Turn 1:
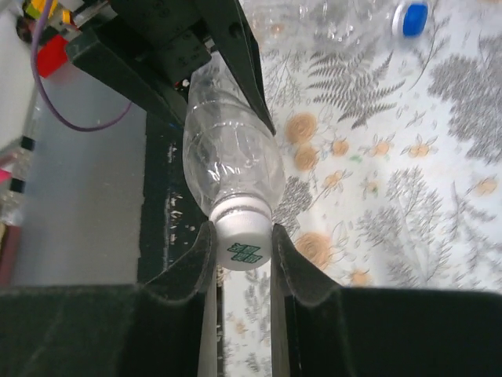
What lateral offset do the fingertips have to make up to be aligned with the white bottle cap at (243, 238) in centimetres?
0.2 cm to the left or so.
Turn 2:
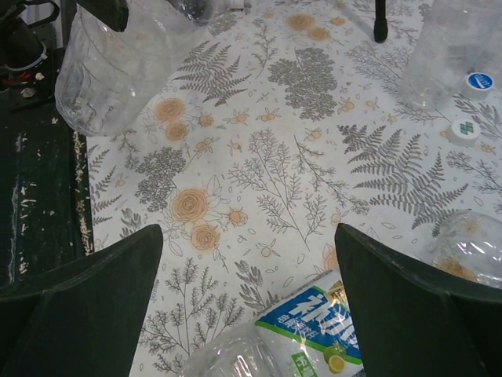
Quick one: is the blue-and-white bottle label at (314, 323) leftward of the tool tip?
No
